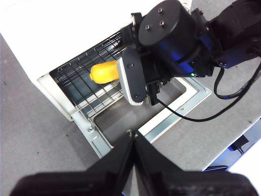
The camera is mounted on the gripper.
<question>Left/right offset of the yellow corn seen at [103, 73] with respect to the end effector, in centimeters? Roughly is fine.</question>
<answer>6 cm left</answer>
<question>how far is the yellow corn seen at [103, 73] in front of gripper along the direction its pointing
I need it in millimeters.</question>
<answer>about 236 mm</answer>
